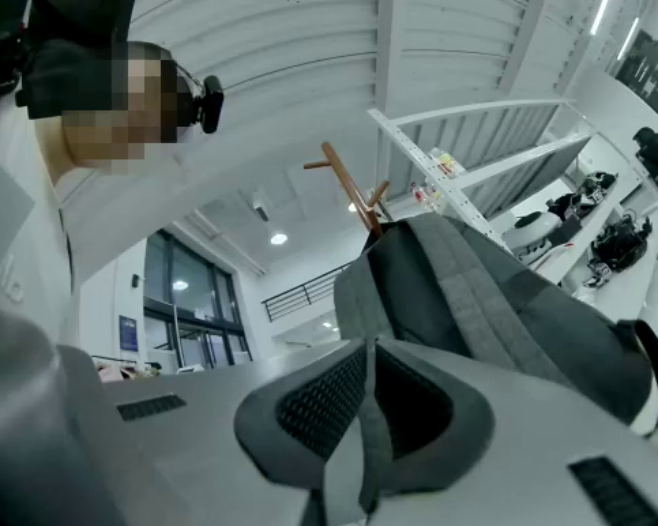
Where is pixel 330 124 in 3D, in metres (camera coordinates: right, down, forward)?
(-0.030, -1.240, 1.622)

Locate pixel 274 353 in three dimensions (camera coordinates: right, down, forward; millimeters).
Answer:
(-1468, 2379, 5363)

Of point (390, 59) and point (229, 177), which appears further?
point (229, 177)

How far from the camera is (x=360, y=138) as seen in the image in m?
1.842

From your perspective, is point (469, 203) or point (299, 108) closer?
point (469, 203)

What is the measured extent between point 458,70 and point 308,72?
1589 mm

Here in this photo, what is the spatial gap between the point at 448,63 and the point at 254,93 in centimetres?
184.9

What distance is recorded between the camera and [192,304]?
153.51 inches

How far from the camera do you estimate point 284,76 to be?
1.164 m

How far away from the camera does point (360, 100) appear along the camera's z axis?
1.475 m

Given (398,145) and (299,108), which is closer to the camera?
(398,145)

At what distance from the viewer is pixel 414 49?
1091 mm

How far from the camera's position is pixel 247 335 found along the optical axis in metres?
5.047

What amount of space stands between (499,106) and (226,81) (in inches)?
70.48

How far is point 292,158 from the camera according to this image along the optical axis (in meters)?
1.792

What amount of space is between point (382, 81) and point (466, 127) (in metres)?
0.909

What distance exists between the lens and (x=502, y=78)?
1.357 metres

